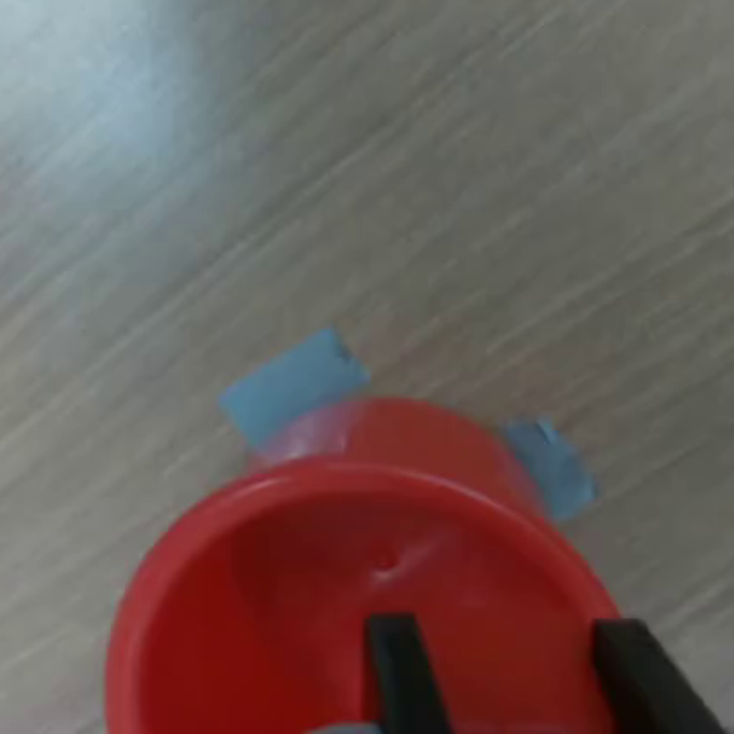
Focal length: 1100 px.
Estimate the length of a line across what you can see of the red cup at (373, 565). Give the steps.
Real size ≈ 7.9 cm
Edge pixels: (141, 565), (584, 565)
Apparent size = 584 - 141 = 443 px
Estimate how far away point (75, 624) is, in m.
0.284
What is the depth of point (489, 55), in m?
0.243
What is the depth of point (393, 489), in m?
0.192
